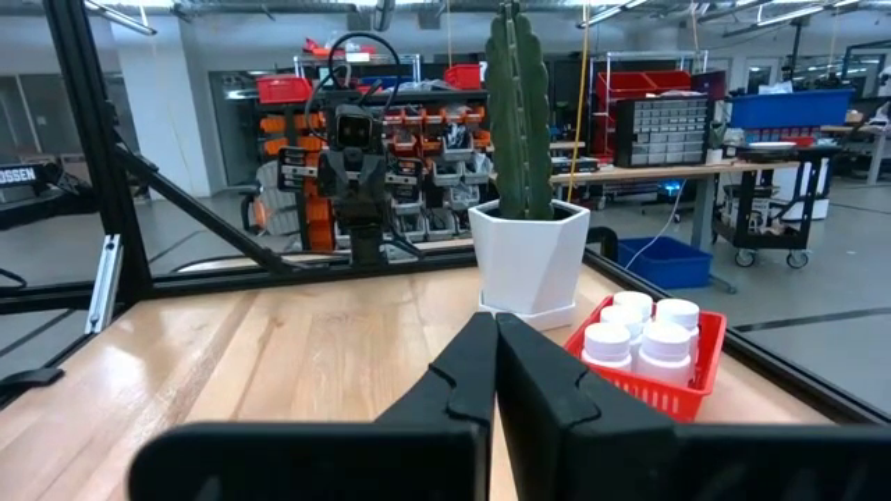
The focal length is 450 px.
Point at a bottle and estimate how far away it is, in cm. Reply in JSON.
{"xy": [607, 338], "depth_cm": 36.0}
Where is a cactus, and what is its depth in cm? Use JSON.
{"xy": [515, 71], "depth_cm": 47.8}
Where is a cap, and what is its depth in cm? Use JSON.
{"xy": [675, 311], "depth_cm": 40.4}
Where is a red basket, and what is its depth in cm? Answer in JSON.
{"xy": [673, 398], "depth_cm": 32.7}
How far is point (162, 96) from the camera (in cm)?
483.3
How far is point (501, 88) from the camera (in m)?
0.494
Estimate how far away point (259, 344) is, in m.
0.531
